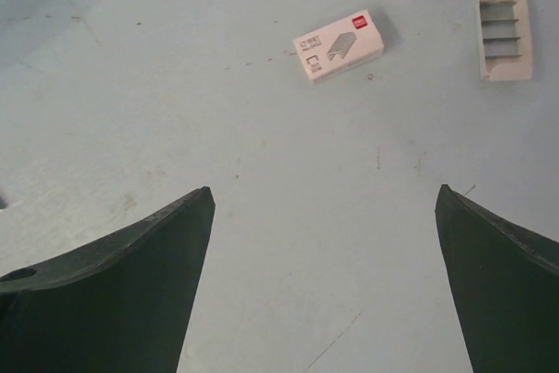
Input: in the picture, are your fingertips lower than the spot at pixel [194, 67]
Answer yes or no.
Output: Yes.
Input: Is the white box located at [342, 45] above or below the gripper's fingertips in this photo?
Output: Above.
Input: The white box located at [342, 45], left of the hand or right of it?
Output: Right.
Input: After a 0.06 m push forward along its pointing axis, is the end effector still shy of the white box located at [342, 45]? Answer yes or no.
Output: Yes.
